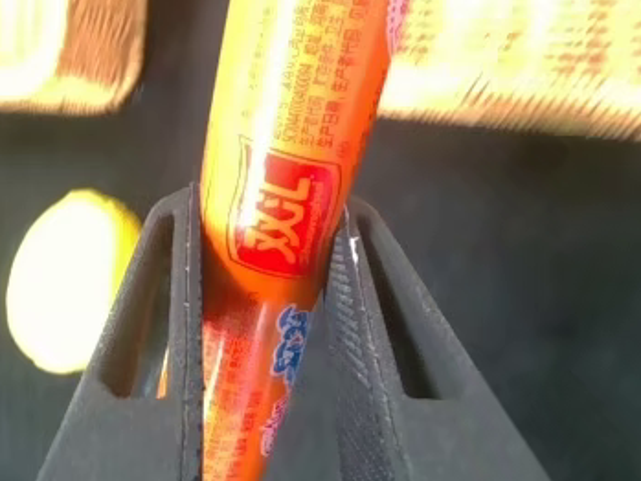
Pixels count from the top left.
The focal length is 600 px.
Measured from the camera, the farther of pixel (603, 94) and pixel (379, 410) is pixel (603, 94).
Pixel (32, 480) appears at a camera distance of 12.7 inches.
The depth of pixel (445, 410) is 3.4 inches.
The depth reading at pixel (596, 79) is 9.6 inches.
